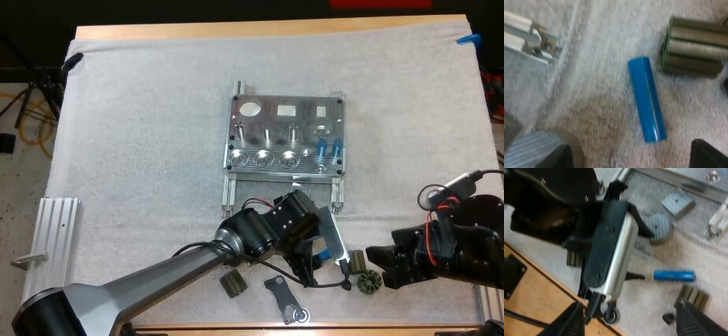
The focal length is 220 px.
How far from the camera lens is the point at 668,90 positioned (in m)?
0.185

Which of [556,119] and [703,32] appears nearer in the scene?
[703,32]

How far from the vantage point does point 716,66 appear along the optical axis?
15.5 centimetres

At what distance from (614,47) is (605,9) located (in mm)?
35

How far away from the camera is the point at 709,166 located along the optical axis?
0.082m

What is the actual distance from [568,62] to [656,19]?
0.083 metres

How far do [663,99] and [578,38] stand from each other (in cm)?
8.9

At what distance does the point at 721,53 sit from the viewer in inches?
5.92

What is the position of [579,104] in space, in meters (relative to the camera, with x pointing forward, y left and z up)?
(0.188, 0.030, -0.017)

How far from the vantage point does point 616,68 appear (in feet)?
0.623

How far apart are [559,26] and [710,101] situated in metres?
0.141

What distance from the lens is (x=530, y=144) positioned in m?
0.158

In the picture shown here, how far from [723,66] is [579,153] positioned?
12.2 centimetres

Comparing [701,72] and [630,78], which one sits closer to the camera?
[701,72]

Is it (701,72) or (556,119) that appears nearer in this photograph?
(701,72)

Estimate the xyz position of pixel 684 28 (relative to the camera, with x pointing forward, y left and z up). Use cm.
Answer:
(15.4, -4.7, 3.8)

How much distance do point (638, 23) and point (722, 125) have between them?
0.109m

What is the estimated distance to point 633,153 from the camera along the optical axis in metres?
0.180

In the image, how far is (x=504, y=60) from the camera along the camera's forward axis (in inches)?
7.73

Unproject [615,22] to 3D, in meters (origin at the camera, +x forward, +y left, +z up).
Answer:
(0.195, 0.001, 0.053)

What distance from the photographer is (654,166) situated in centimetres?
17.7
